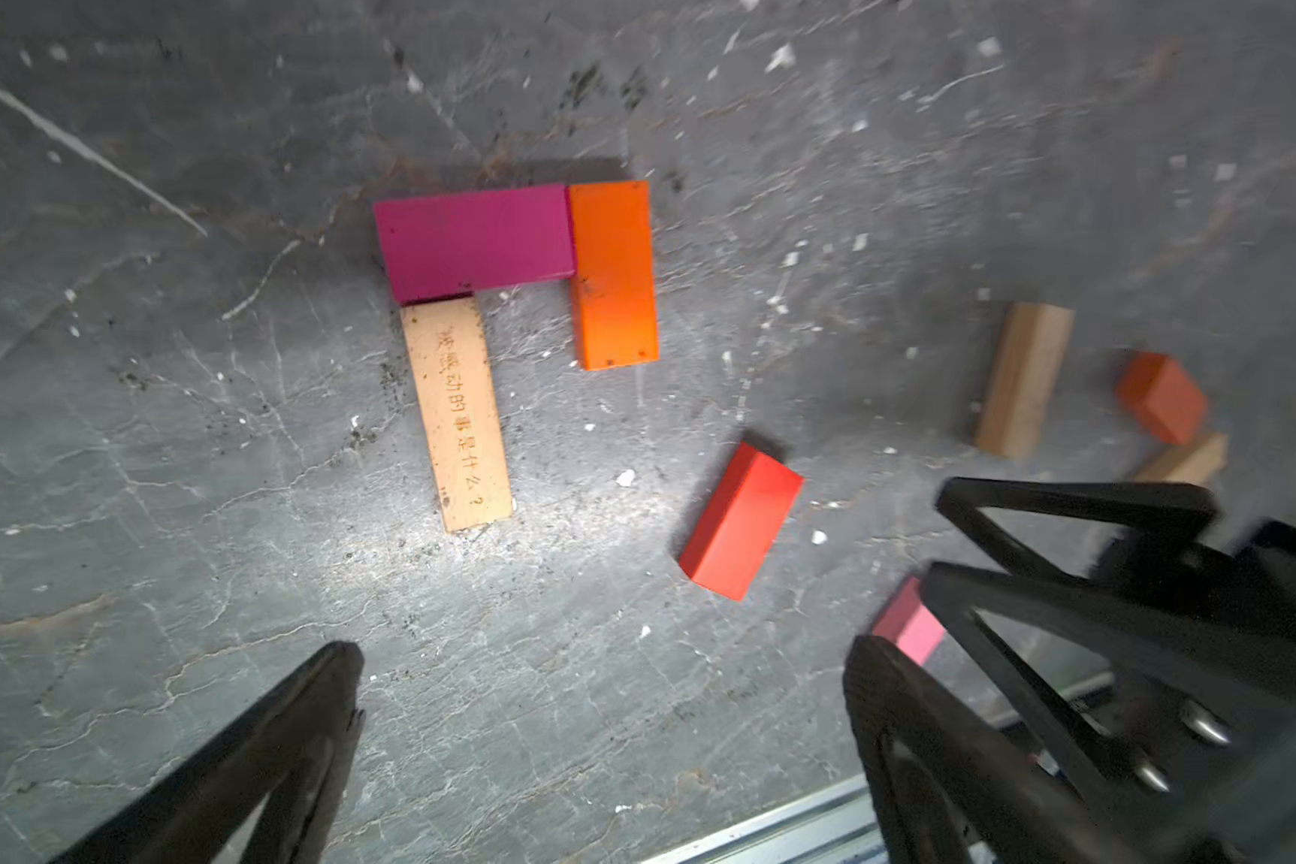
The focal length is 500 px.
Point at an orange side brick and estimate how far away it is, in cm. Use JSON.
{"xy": [614, 298], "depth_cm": 18.0}
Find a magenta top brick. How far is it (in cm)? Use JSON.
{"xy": [484, 239], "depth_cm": 16.2}
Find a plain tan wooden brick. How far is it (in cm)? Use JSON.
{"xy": [1040, 324], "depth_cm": 25.5}
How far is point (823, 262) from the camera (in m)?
0.222
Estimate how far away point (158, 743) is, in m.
0.176
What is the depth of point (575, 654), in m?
0.223
